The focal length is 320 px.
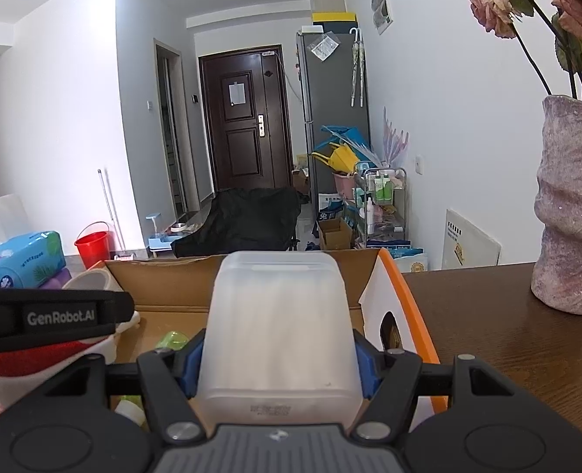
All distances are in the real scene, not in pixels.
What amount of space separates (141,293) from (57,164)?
2884 mm

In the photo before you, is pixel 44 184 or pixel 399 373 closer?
pixel 399 373

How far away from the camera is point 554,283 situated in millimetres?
287

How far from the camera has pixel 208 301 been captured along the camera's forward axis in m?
0.36

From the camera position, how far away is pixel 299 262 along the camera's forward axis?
147 mm

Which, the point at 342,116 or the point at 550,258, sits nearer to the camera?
the point at 550,258

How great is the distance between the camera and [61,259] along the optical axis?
0.35 meters

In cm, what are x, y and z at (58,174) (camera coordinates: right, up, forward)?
(-212.0, 61.6, 238.7)

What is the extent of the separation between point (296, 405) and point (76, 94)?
305.0 centimetres

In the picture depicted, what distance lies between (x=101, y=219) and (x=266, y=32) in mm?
3321

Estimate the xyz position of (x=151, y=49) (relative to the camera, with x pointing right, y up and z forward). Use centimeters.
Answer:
(-141.2, 196.5, 271.9)

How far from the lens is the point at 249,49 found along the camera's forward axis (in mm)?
4002

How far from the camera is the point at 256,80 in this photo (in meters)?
4.18

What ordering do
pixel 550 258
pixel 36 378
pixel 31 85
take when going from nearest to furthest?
pixel 36 378
pixel 550 258
pixel 31 85

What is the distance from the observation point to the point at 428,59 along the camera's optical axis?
1233mm

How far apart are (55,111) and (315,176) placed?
2.51 meters

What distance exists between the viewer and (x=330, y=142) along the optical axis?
248.5 centimetres

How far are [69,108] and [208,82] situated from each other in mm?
2383

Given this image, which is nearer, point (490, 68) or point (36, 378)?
point (36, 378)

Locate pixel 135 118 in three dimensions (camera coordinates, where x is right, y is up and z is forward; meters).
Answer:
(-1.360, 1.075, 2.512)

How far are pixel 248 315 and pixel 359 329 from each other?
8.54 inches

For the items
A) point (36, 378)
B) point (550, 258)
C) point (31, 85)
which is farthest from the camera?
point (31, 85)

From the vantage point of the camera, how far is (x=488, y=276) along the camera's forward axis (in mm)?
387
